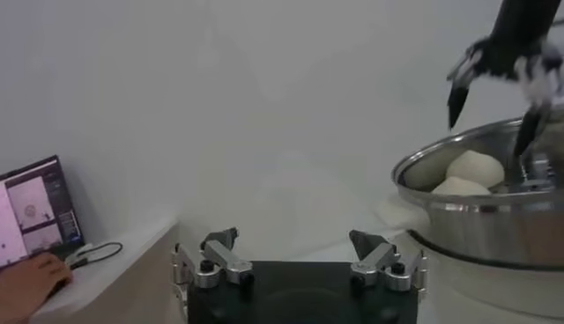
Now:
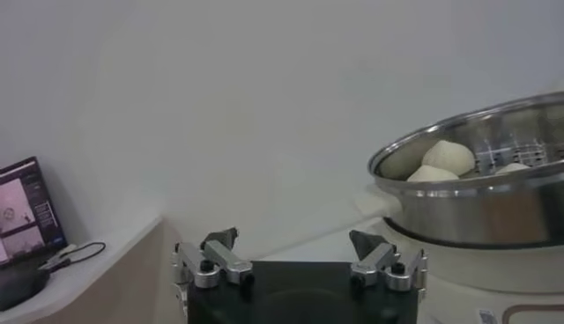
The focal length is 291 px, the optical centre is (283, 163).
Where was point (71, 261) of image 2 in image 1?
[89, 261]
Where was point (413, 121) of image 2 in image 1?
[435, 130]
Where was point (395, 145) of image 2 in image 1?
[420, 154]
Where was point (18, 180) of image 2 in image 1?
[39, 178]
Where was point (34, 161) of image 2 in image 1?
[56, 160]
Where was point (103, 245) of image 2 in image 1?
[120, 245]
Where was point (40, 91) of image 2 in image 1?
[64, 91]
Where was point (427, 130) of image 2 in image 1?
[454, 139]
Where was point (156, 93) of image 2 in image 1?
[175, 96]
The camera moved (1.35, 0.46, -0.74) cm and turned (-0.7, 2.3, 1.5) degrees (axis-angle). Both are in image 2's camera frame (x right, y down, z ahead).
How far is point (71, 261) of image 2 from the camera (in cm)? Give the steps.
Same point in image 1: (89, 261)
Lens distortion: small
Corrected for the turn = (89, 261) rotated by (0.7, -2.3, -1.5) degrees = (75, 265)
Disparity in x = 75 − 71 = 4 px, too small to triangulate
Depth by eye ≈ 59.6 cm
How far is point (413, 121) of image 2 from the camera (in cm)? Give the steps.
Same point in image 1: (435, 130)
Lens distortion: small
Corrected for the turn = (435, 130) rotated by (0.7, -2.3, -1.5) degrees = (420, 123)
Disparity in x = 420 − 413 = 7 px, too small to triangulate
Depth by eye ≈ 69.2 cm
